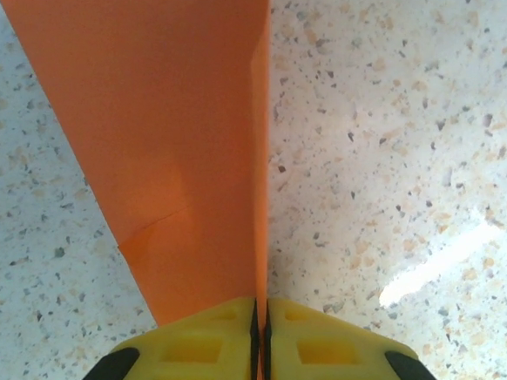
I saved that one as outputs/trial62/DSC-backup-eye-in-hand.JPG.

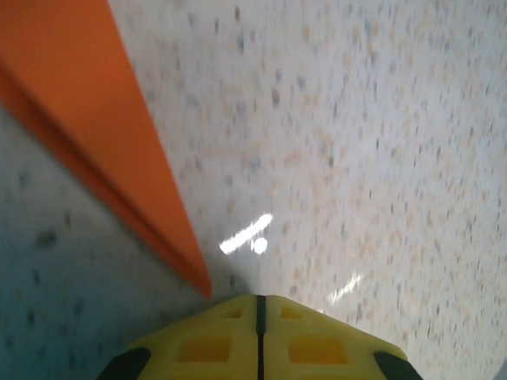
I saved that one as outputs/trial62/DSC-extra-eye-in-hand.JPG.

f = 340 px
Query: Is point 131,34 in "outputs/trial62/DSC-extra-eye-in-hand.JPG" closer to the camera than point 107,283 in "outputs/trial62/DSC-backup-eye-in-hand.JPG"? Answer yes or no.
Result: Yes
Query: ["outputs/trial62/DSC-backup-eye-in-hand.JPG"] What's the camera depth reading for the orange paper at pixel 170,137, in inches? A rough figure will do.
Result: 4 inches
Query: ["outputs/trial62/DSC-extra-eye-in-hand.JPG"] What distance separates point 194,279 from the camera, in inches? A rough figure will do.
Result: 3 inches
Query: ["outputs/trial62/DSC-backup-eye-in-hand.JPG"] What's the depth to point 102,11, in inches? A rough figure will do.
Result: 4 inches
